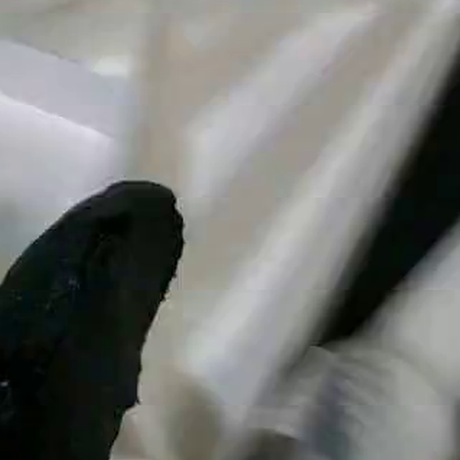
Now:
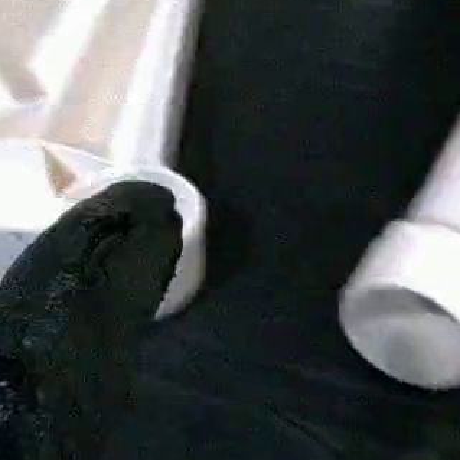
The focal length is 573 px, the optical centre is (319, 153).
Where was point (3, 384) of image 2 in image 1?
on the gripper
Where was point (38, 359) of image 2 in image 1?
on the gripper
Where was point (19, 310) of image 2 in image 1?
on the gripper
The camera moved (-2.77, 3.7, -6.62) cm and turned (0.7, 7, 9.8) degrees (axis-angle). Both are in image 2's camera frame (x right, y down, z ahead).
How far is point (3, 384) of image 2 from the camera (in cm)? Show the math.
Same point in image 1: it moves with the camera, so can't triangulate
Depth ~ 5.8 cm
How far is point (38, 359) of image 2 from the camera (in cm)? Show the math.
Same point in image 1: it moves with the camera, so can't triangulate
Depth ~ 6.2 cm
